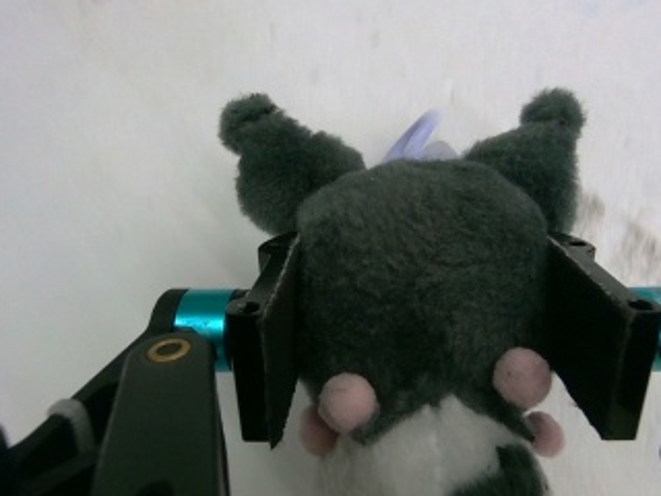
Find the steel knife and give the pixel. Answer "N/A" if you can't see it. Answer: N/A
